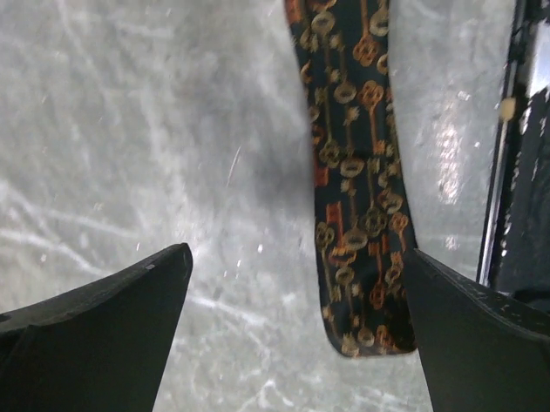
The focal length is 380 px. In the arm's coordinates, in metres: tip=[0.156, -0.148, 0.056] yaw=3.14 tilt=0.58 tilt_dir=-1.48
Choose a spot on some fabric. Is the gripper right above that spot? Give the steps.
Fabric: at (364, 234)
Spot straight below the gripper: (305, 215)
Error right in the picture ≈ 0.029 m
Error up in the picture ≈ 0.000 m
Picture right, in the arm's axes = (cos(yaw), sin(yaw)) = (cos(3.14), sin(3.14)) = (-1.000, 0.002)
Picture up, in the arm's axes = (-sin(yaw), cos(yaw)) = (-0.002, -1.000)
Move = error right × picture right + error up × picture up = 0.029 × (-1.000, 0.002) + 0.000 × (-0.002, -1.000) = (-0.029, 0.000) m
Target = tip + move = (0.156, -0.148) + (-0.029, 0.000) = (0.127, -0.148) m
Length of the move = √((-0.029)² + 0.000²) = 0.029 m
Lined up (within 0.02 m)? 0.029 ≥ 0.02, so no
